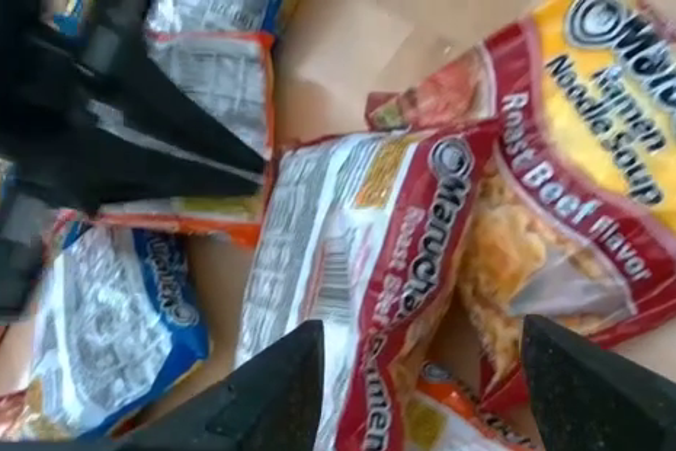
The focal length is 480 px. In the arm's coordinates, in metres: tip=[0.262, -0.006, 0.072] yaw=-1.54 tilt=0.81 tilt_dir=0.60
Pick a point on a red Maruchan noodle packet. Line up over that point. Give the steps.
Red Maruchan noodle packet: pixel (374, 194)
Where the gripper would land: (494, 364)
Offset right in the image ≈ -0.027 m
Offset up in the image ≈ 0.053 m
Image right, in the arm's axes = (cos(yaw), sin(yaw)) = (cos(-1.54), sin(-1.54)) = (0.031, -1.000)
Image up, in the arm's axes = (-sin(yaw), cos(yaw)) = (1.000, 0.031)
Move = offset right × image right + offset up × image up = -0.027 × (0.031, -1.000) + 0.053 × (1.000, 0.031) = (0.052, 0.029) m
New position = tip + move = (0.262, -0.006) + (0.052, 0.029) = (0.314, 0.023) m
Length of the move = √(0.052² + 0.029²) = 0.060 m
Lined up to begin with (within 0.02 m)? 0.060 ≥ 0.02, so no
